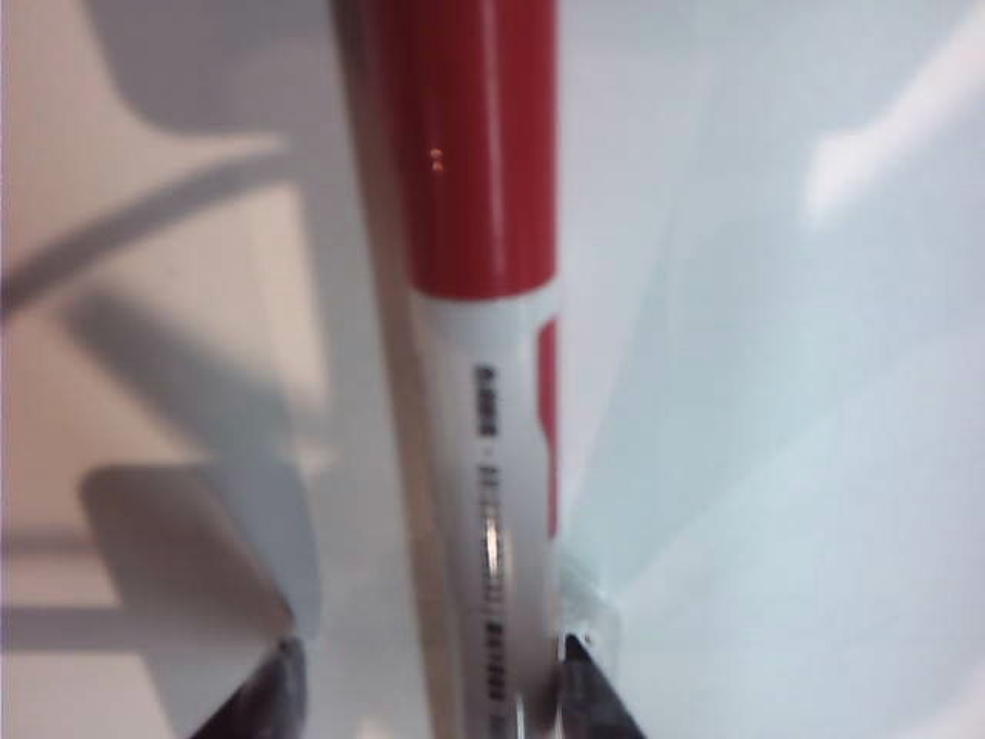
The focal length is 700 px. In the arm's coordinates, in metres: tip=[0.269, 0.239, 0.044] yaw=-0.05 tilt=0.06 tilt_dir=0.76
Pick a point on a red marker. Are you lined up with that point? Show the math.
Red marker: at (467, 65)
Going straight down, the gripper lands at: (435, 639)
Error right in the picture ≈ 0.004 m
Error up in the picture ≈ 0.072 m
Picture right, in the arm's axes = (cos(yaw), sin(yaw)) = (cos(-0.05), sin(-0.05)) = (0.999, -0.050)
Picture up, in the arm's axes = (-sin(yaw), cos(yaw)) = (0.050, 0.999)
Move = error right × picture right + error up × picture up = 0.004 × (0.999, -0.050) + 0.072 × (0.050, 0.999) = (0.008, 0.072) m
Target = tip + move = (0.269, 0.239) + (0.008, 0.072) = (0.277, 0.311) m
Distance to move = √(0.008² + 0.072²) = 0.072 m
Lined up (within 0.02 m)? 0.072 ≥ 0.02, so no
